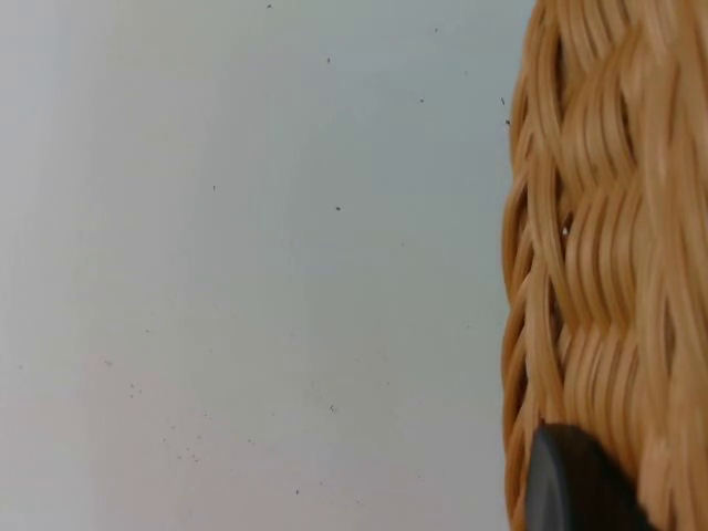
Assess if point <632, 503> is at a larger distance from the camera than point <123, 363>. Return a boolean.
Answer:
False
